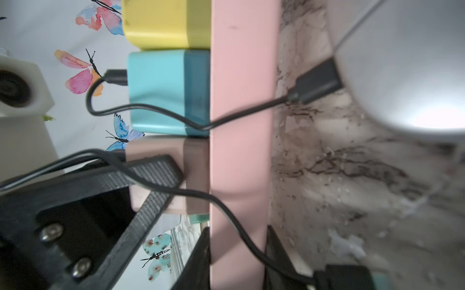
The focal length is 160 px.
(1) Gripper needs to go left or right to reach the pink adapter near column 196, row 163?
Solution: left
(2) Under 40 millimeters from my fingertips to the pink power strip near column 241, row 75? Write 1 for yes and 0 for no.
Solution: 0
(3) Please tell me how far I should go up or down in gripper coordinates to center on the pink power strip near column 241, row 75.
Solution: 82 millimeters up
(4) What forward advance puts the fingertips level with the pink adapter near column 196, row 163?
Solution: 10 millimeters
